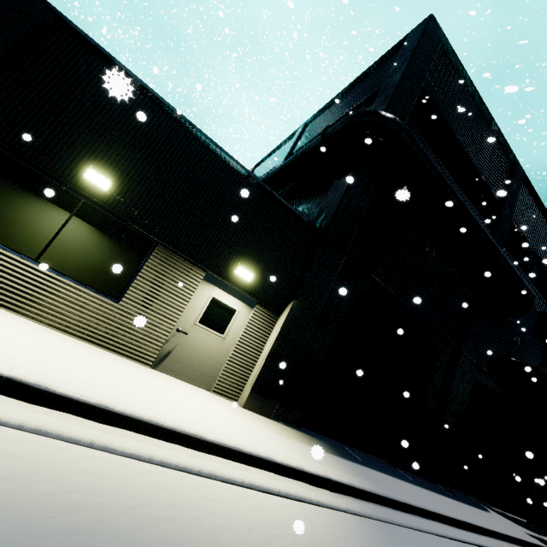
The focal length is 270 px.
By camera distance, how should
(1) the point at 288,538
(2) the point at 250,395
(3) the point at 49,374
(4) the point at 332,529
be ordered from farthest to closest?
(2) the point at 250,395 > (4) the point at 332,529 > (3) the point at 49,374 > (1) the point at 288,538

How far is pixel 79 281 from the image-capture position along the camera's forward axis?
5230 millimetres

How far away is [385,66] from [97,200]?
1291 cm

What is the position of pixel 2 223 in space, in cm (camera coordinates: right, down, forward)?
(-470, -87, 475)

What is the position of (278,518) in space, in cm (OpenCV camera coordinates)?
(6, 294, 329)

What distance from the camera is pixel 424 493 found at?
7.48 metres

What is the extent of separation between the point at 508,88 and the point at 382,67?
9458 millimetres

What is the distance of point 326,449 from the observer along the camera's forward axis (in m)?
6.67

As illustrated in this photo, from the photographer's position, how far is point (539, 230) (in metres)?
15.1

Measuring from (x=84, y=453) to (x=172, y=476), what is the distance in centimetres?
95

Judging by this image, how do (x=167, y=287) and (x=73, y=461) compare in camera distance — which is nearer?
(x=73, y=461)

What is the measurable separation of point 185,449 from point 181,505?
0.98 m

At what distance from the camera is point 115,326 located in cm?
543

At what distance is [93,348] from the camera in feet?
16.8

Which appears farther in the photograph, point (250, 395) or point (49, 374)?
point (250, 395)

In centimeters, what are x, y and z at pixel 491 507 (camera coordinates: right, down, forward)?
(938, 1004, 1174)

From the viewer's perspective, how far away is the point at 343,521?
160 inches

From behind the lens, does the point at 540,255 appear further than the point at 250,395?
Yes

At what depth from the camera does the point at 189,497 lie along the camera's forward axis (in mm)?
2836

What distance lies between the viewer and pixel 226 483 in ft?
11.4

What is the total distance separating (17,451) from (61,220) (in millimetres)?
4200

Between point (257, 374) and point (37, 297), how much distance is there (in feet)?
15.4

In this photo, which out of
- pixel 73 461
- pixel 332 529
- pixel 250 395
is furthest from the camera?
pixel 250 395
